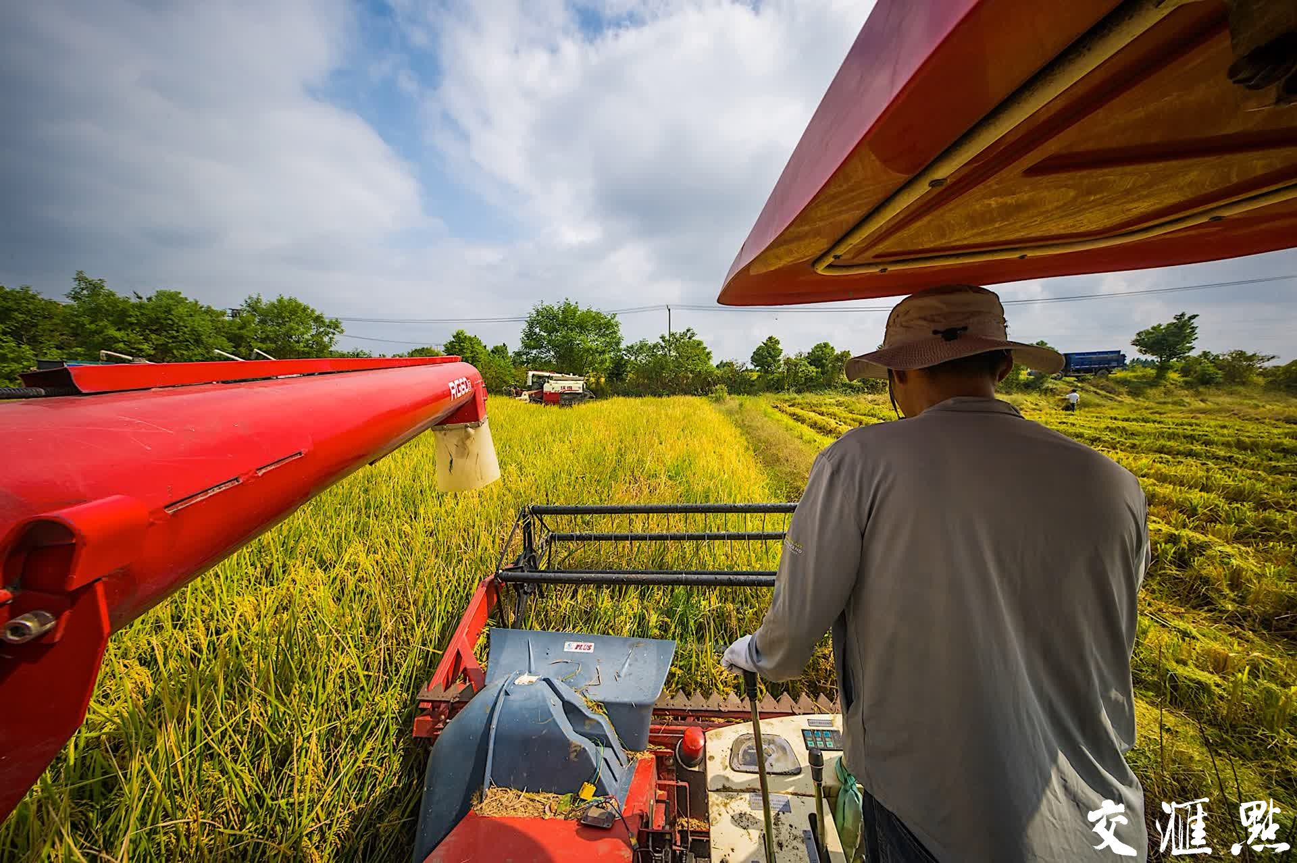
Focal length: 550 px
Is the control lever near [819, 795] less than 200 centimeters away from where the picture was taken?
Yes
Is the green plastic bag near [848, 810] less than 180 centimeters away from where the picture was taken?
Yes
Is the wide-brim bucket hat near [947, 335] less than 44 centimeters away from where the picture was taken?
No
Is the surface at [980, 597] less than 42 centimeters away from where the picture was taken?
No
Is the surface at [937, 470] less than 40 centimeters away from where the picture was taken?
No
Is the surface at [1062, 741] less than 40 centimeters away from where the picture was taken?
No
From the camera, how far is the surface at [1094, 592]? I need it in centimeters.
78.1 centimeters
